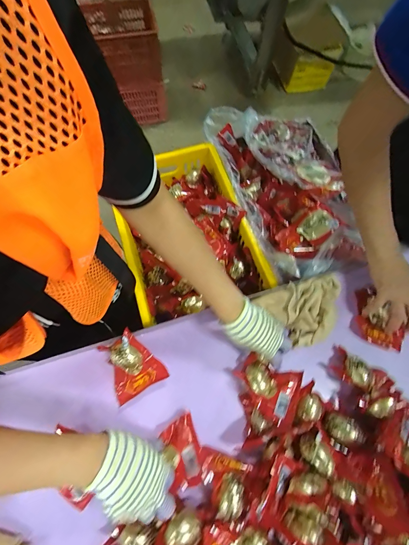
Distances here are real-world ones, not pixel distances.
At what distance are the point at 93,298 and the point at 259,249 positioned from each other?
0.359 metres

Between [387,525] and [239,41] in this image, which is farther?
[239,41]

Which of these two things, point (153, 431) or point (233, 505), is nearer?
point (233, 505)

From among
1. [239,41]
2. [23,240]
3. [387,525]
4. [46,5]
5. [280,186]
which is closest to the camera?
[46,5]

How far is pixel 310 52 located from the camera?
1.297 m

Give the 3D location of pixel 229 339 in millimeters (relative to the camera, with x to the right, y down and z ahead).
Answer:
(47, 128, 502)

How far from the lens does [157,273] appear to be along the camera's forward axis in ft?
2.062

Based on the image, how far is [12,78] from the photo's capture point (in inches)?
5.75

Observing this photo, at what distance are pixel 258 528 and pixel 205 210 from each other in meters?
0.601

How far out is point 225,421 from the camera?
1.506 ft

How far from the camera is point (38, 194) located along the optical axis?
0.178 metres

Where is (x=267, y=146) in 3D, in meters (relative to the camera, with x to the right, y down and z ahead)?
(0.168, -0.338, 0.697)

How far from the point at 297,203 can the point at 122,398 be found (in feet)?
1.856

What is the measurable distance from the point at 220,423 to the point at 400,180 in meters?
0.616

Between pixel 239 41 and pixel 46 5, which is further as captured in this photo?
pixel 239 41

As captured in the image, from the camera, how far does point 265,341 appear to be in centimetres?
43.5

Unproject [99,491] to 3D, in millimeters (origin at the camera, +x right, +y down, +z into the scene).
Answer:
(-125, 262, 311)

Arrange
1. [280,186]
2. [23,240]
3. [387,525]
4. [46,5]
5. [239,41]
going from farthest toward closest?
[239,41]
[280,186]
[387,525]
[23,240]
[46,5]

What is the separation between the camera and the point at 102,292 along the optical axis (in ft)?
1.497

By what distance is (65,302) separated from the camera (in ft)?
1.257

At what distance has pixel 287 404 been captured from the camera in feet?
1.450

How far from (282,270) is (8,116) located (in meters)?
0.524

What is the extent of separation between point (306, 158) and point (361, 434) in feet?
2.064
